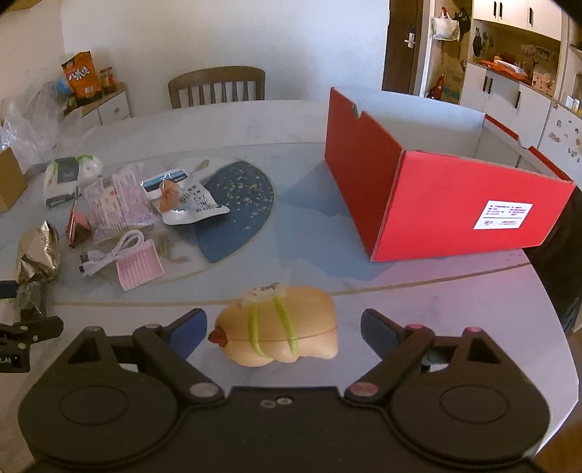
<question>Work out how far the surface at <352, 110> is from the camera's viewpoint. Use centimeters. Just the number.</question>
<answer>24.3</answer>
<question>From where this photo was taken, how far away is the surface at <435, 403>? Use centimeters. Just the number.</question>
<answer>4.6</answer>
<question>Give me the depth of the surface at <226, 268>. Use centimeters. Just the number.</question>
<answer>23.0</answer>
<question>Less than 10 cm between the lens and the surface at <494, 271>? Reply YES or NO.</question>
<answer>NO</answer>
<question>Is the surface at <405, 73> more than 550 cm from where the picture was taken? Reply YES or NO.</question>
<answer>NO</answer>
